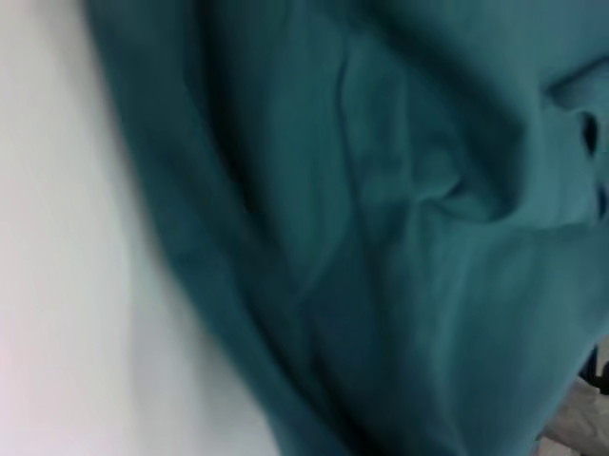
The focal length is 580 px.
Check whether the distance from the camera to point (x=78, y=170) is below 0.22 m. yes
Check whether the distance from the camera to point (x=39, y=386) is below 0.3 m. yes
Check whether the distance from the camera to point (x=85, y=186) is below 0.08 m. no
Check whether the distance from the camera to point (x=85, y=339) is below 0.09 m. no
Check whether the distance from the camera to point (x=73, y=210) is below 0.3 m. yes
